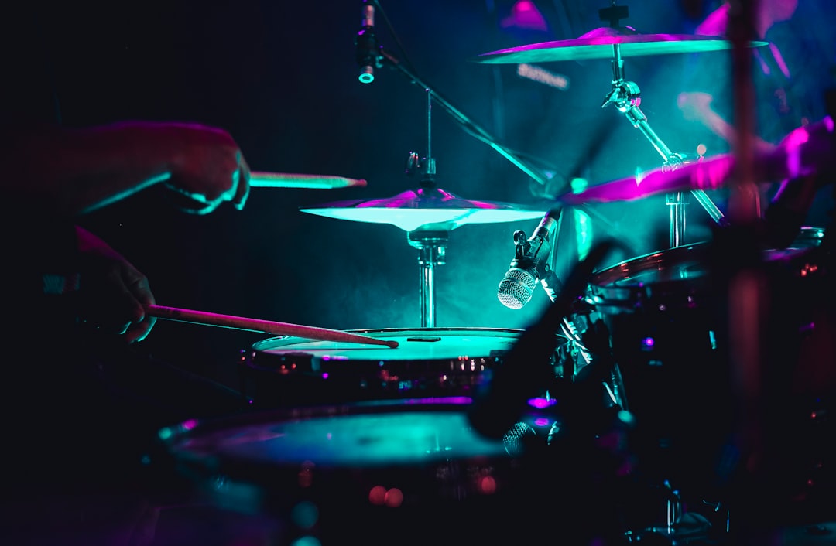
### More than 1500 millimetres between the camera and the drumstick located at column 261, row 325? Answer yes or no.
No

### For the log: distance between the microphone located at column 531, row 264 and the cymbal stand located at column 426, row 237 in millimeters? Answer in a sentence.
It comes to 333 millimetres.

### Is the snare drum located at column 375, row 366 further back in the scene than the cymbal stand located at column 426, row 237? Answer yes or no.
No

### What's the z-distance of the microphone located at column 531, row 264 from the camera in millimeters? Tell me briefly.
About 1133 millimetres.

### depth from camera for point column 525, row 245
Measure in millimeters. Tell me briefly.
Somewhere near 1138 millimetres.

